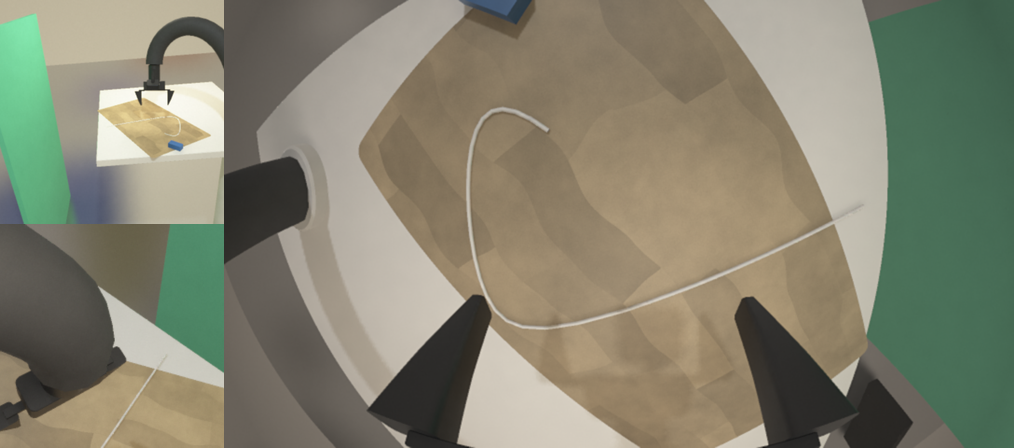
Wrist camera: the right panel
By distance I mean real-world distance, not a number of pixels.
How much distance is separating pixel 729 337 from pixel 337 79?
16.71 inches

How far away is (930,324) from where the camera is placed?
347 mm

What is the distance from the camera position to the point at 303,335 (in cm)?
134.7

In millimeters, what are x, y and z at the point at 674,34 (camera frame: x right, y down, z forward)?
(36, -124, 172)

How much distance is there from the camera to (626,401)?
0.860ft

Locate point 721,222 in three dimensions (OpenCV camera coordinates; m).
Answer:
(0.073, -0.001, 0.209)

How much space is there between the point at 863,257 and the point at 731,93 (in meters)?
0.195

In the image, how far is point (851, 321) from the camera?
0.239m

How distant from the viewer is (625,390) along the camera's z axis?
257 millimetres

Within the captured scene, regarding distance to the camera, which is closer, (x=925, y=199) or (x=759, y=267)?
(x=759, y=267)

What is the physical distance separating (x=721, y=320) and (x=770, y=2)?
0.252 m

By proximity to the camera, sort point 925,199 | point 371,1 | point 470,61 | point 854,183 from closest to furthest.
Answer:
point 470,61, point 854,183, point 925,199, point 371,1

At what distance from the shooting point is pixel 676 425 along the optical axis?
10.85 inches

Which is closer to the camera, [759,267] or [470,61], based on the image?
[470,61]

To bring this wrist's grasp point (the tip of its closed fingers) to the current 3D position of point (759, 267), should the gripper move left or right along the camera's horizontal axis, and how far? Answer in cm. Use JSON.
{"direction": "right", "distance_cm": 11.2}

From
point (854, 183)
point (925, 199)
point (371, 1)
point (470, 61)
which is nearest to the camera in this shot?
point (470, 61)

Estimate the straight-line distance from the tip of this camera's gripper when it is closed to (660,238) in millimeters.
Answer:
101

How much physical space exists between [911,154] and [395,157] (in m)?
0.749

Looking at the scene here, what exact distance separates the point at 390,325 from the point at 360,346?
0.295 ft

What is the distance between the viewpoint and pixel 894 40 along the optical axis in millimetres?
319

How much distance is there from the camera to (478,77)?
0.179 meters

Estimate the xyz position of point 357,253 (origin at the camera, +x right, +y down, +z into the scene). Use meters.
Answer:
(-0.255, 0.029, 0.220)

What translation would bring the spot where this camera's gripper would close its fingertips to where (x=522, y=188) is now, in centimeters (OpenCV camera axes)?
(-6.4, -6.0, 8.3)

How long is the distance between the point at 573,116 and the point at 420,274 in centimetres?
18.6

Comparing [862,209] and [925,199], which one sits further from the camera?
[925,199]

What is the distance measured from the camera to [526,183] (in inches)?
7.95
